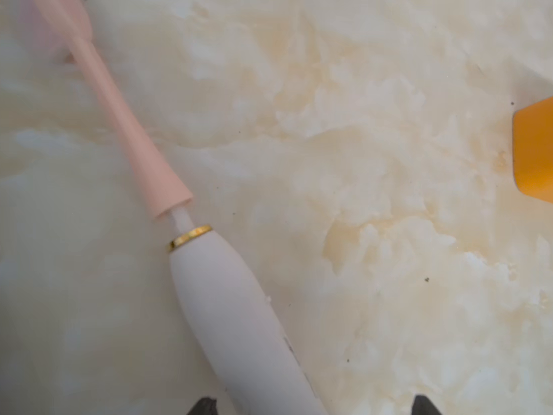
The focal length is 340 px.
Query: Please tell me whether the spot at 519,159 or the spot at 183,23 is farther from the camera.
Result: Looks like the spot at 519,159.
Query: Could you estimate how far the spot at 169,290 is from the camera? In cm, please. Round it.
Result: 11 cm.
Query: Checking: how far is the spot at 97,217 from my camera right now? In cm, please. Round it.
Result: The depth is 11 cm.
